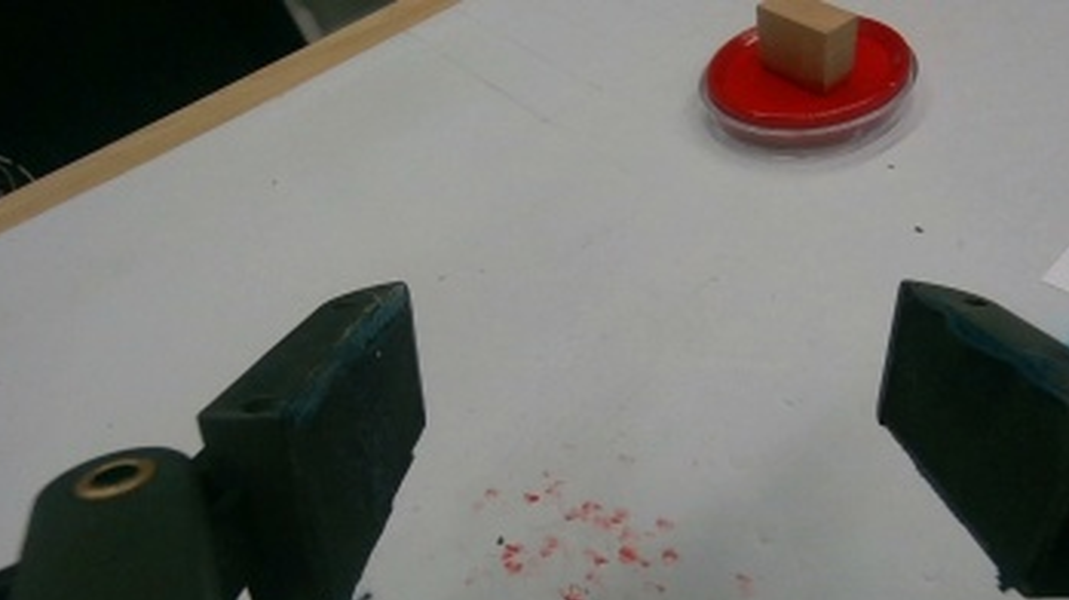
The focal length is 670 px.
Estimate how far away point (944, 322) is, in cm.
9.2
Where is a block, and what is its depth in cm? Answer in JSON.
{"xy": [807, 41], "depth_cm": 23.0}
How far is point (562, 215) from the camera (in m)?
0.247
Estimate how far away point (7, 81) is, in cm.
130.2
